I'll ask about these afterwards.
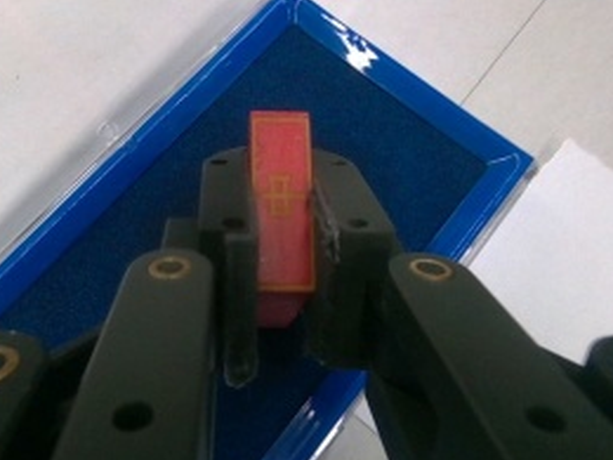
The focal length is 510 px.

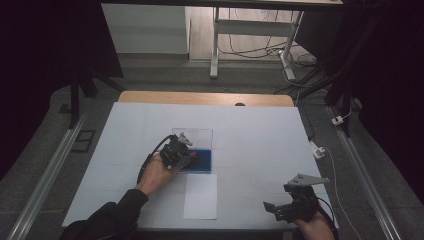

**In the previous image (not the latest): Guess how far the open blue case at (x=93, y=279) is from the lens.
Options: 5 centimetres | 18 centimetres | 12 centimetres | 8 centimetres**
12 centimetres

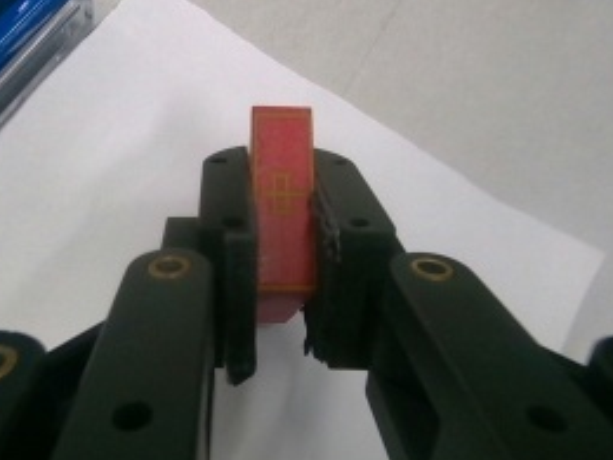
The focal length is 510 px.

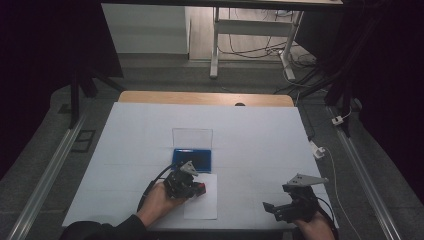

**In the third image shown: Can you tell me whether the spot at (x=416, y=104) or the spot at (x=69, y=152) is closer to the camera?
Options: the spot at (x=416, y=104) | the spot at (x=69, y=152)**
the spot at (x=69, y=152)

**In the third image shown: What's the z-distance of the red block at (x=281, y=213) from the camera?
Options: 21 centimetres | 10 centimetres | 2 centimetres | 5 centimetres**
10 centimetres

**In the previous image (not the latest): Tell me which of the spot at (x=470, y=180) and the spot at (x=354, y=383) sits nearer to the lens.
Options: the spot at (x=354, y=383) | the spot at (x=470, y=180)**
the spot at (x=354, y=383)

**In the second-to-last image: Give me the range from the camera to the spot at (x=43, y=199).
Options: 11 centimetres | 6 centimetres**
11 centimetres

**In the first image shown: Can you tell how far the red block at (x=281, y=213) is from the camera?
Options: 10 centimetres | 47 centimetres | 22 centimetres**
10 centimetres

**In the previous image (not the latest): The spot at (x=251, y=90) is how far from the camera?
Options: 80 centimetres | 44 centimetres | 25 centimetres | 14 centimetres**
14 centimetres

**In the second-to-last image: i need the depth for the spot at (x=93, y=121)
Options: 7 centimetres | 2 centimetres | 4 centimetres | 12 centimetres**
12 centimetres

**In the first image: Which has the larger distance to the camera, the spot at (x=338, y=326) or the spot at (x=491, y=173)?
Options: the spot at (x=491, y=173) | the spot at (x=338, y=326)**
the spot at (x=491, y=173)

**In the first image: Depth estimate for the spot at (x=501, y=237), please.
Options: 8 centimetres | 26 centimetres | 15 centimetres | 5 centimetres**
15 centimetres

